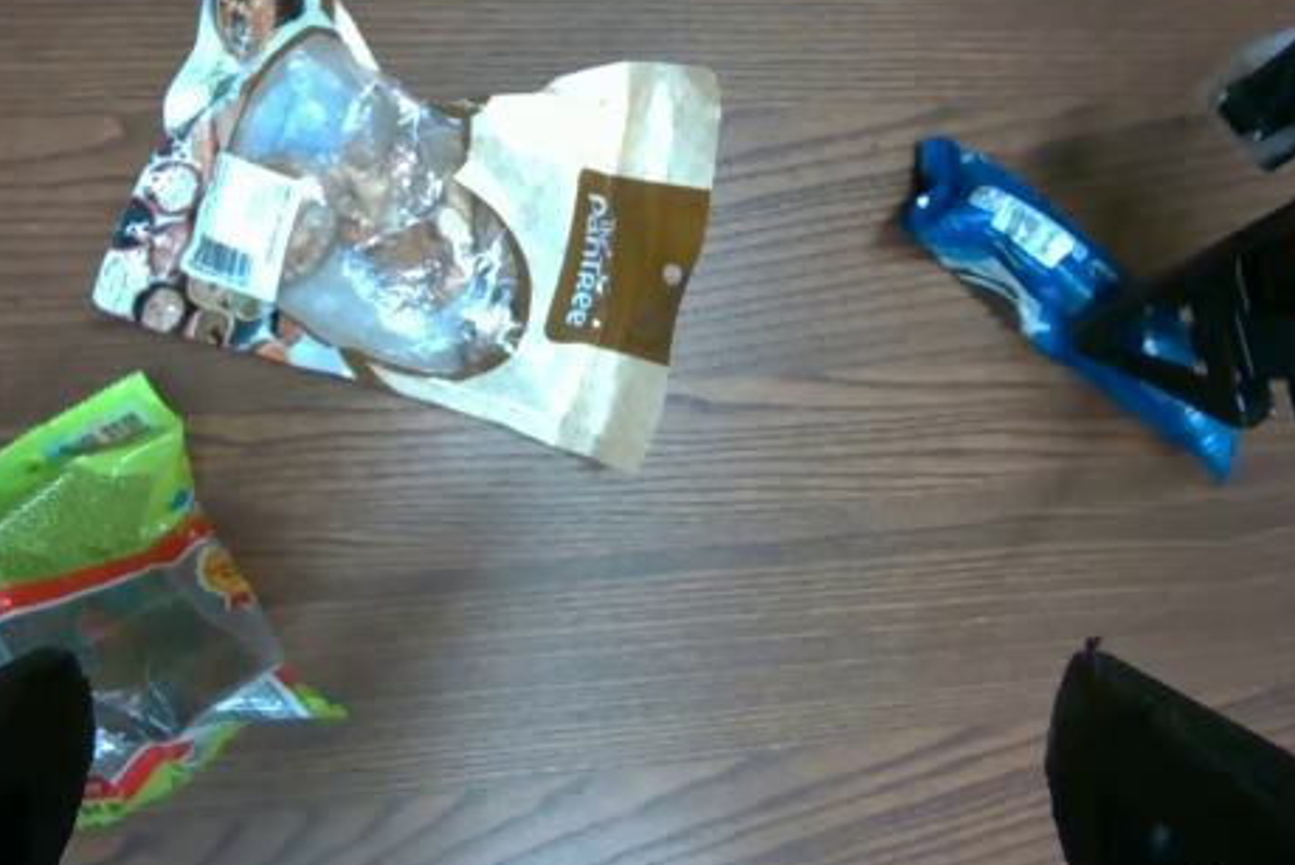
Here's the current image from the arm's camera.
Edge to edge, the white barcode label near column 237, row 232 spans three centimetres.
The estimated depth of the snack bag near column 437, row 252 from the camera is thirty-six centimetres.
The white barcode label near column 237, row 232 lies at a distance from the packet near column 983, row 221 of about thirty-one centimetres.
